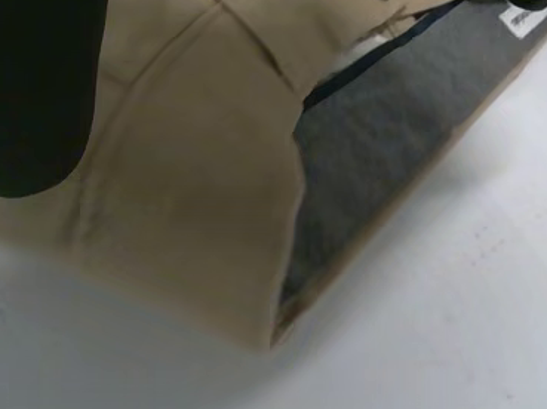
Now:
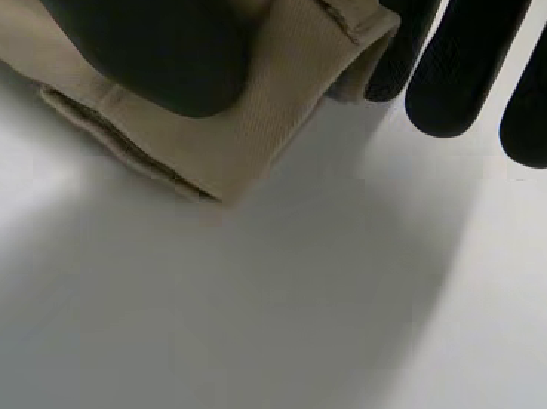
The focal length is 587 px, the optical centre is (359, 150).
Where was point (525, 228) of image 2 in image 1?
out of view
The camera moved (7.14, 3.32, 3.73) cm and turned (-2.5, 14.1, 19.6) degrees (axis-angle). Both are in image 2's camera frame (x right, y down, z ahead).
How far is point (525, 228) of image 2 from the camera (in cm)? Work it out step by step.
Same point in image 1: out of view, so can't triangulate
Estimated depth ≈ 21.9 cm
